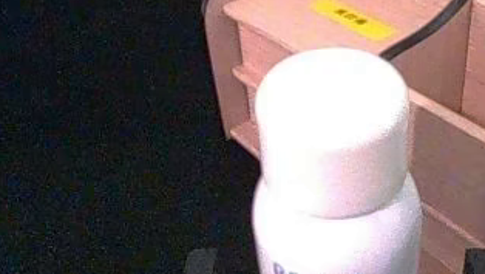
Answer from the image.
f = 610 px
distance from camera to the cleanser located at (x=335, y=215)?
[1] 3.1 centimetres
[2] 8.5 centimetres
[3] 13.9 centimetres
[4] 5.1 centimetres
[3] 13.9 centimetres
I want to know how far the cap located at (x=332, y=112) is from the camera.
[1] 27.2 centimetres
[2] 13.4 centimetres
[2] 13.4 centimetres
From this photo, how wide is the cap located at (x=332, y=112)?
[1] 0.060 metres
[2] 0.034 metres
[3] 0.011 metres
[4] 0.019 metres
[2] 0.034 metres
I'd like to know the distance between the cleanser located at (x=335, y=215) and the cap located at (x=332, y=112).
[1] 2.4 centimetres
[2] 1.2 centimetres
[1] 2.4 centimetres
